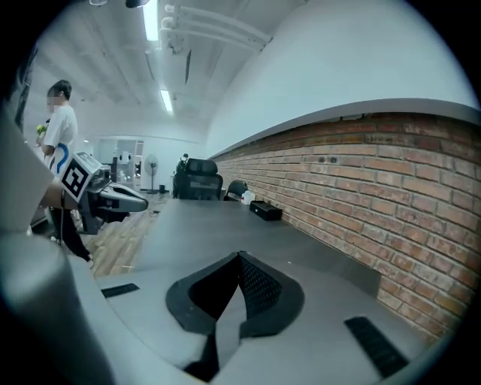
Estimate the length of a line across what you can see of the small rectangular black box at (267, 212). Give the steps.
Real size ~ 25.4 cm
Edges: (250, 205), (280, 217)
Size in the image = sqrt((280 - 250)**2 + (217 - 205)**2) = 32 px
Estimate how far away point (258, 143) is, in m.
1.145
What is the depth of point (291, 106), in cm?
57.0
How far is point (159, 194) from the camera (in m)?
3.630
